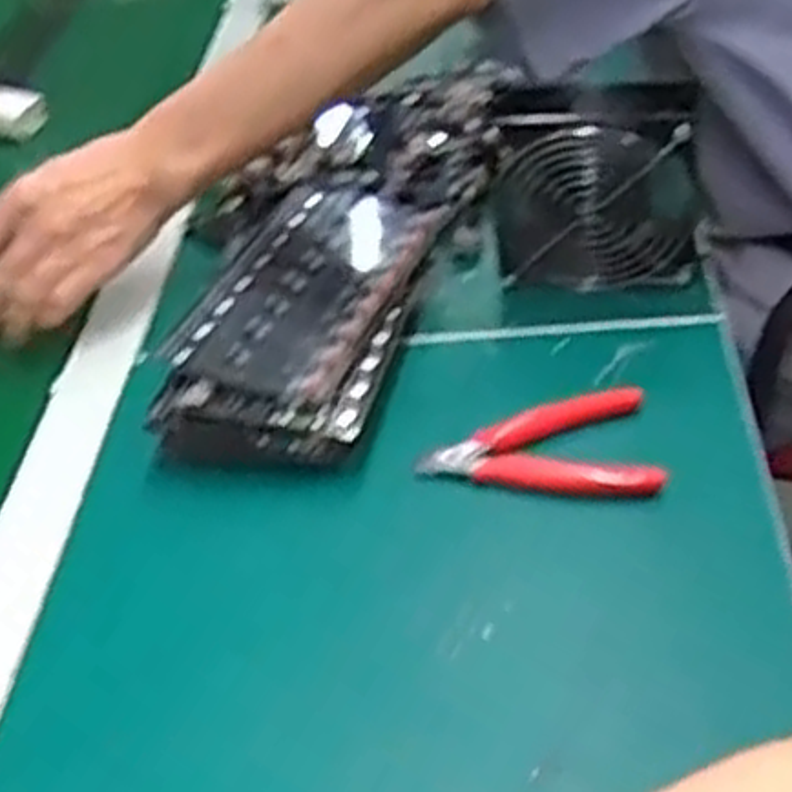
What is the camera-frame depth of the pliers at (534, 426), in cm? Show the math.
Edges: (416, 471), (666, 472)
Physical span across the line of sight ≈ 12.8 cm
Apparent span = sqrt((666 - 416)^2 + (472 - 471)^2) = 250 px
Focal length ≈ 1300 px
Distance from the camera = focal length * physical span / apparent span = 1300 * 12.8 / 250 = 66.6 cm
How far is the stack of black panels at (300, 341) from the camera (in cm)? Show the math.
Edges: (349, 181), (231, 465)
Physical span across the line of sight ≈ 17.8 cm
Apparent span = sqrt((349 - 231)^2 + (465 - 181)^2) = 308 px
Distance from the camera = focal length * physical span / apparent span = 1300 * 17.8 / 308 = 75.1 cm
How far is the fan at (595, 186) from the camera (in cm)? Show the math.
Edges: (490, 201), (699, 200)
Physical span across the line of sight ≈ 12.0 cm
Apparent span = sqrt((699 - 490)^2 + (201 - 200)^2) = 209 px
Distance from the camera = focal length * physical span / apparent span = 1300 * 12.0 / 209 = 74.6 cm
